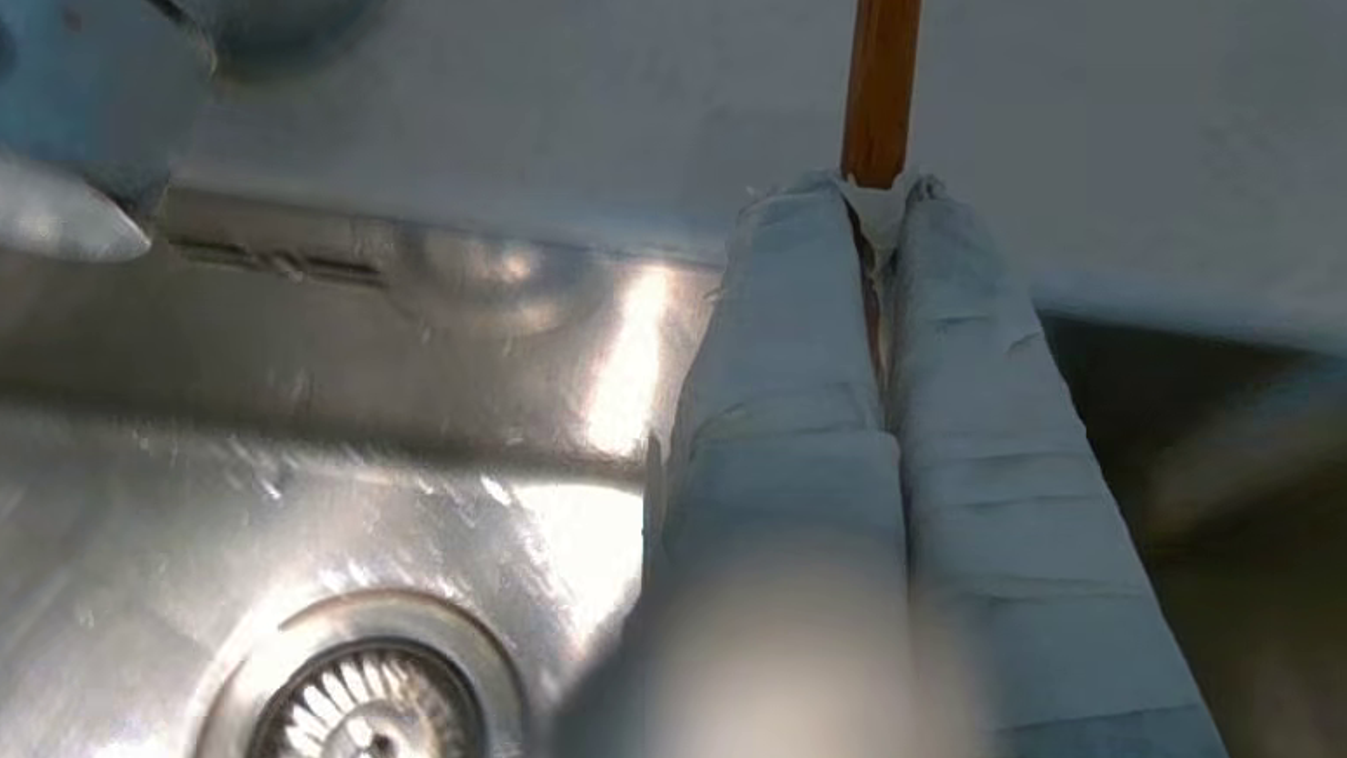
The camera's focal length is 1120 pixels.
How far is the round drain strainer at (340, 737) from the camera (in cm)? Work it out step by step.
Physical span ≈ 7.7 cm
Endpoints: (259, 734), (478, 743)
Apparent span = √((478 - 259)² + (743 - 734)²) = 219 px
Distance from the camera = focal length · physical span / apparent span = 1120 · 7.7 / 219 = 39.4 cm
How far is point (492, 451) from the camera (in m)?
0.41
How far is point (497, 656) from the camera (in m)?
0.41
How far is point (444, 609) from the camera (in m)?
0.41
